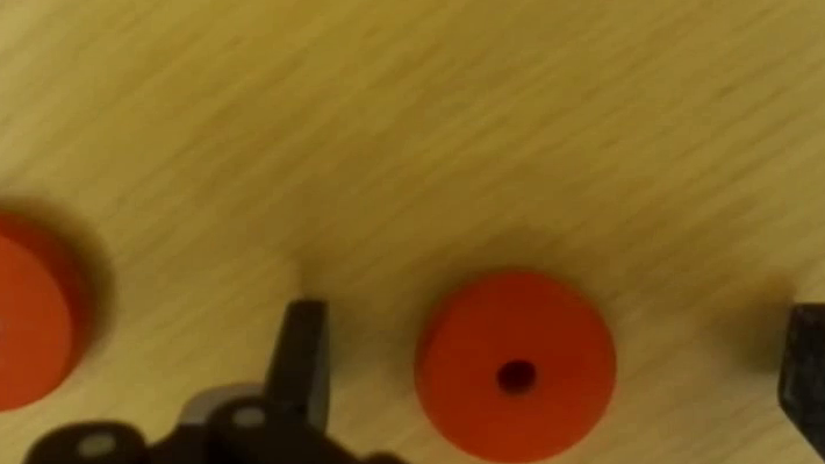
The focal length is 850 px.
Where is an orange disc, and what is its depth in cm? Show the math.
Position in the image: (517, 327)
Edges: (415, 366), (615, 366)
Size in the image = 615 - 415 = 200 px
Real size ~ 3.6 cm
Depth = focal length * real size / size in the image = 850 * 3.6 / 200 = 15.3 cm
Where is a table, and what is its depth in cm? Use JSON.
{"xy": [639, 25], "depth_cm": 14.8}
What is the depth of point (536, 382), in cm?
15.5
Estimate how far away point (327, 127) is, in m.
0.151
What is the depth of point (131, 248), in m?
0.157
